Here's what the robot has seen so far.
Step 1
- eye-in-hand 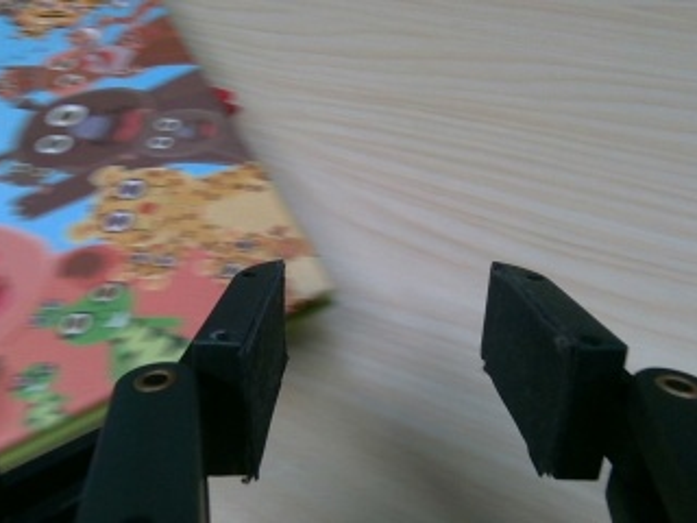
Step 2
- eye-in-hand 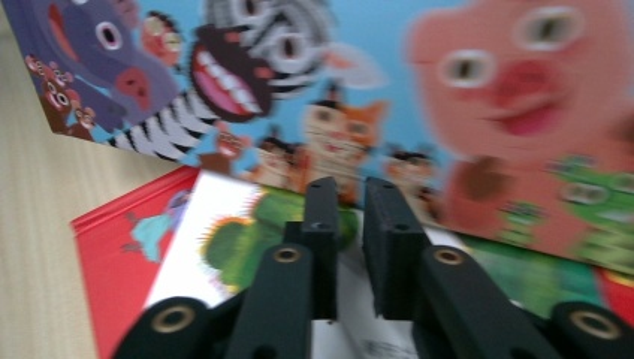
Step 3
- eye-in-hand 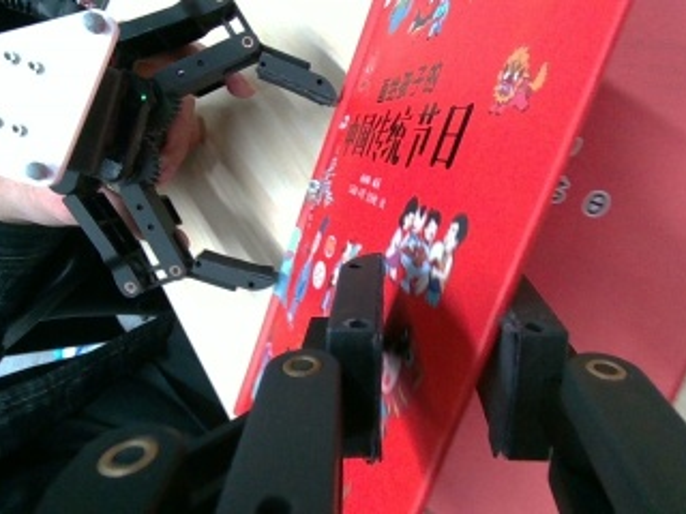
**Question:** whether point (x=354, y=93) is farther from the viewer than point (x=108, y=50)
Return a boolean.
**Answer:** true

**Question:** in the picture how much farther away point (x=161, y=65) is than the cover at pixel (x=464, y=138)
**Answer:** ~14.1 cm

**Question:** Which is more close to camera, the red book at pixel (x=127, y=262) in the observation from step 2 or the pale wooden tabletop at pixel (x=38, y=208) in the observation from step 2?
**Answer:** the red book

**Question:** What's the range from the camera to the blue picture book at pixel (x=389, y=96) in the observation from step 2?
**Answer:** ~9.4 cm

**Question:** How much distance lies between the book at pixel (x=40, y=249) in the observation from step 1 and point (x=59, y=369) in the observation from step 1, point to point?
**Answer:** ~4.2 cm

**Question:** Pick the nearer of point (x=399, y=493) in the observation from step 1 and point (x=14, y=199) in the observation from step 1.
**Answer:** point (x=399, y=493) in the observation from step 1

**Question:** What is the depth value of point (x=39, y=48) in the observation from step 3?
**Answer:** ~16.3 cm

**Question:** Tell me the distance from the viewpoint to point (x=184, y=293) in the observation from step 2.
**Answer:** ~10.5 cm

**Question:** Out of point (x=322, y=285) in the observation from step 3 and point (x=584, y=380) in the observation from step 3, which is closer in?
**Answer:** point (x=584, y=380) in the observation from step 3

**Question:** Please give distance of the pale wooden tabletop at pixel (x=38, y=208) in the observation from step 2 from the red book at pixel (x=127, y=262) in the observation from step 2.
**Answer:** ~7.2 cm

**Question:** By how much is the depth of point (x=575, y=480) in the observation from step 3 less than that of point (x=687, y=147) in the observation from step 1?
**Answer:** 12.1 cm

